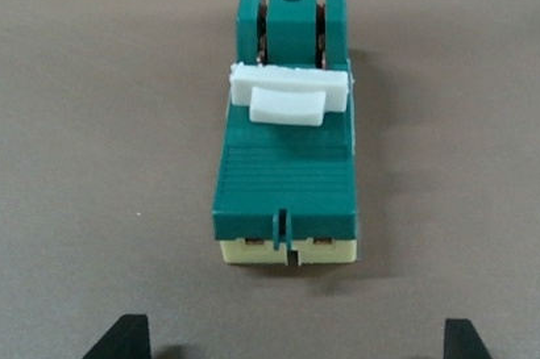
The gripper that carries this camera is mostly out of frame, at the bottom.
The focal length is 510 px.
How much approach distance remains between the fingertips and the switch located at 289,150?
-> 0.3 in
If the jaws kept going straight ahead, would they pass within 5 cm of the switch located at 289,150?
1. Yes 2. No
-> 2. No
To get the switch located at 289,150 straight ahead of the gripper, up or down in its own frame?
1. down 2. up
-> 2. up
